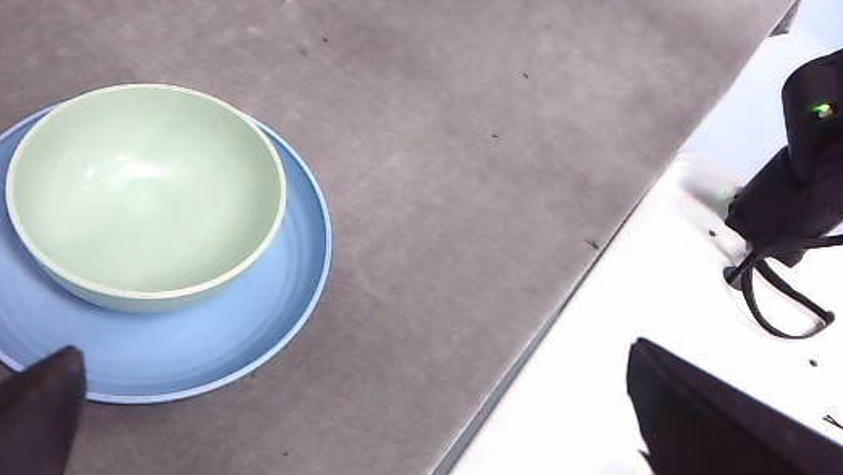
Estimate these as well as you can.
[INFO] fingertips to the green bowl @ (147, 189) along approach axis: 304 mm.
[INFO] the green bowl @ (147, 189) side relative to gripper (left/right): Left.
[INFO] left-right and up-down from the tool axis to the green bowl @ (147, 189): Left 127 mm and down 84 mm.
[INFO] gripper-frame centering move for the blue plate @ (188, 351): Left 90 mm and down 142 mm.
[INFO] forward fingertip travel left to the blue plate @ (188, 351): 222 mm.
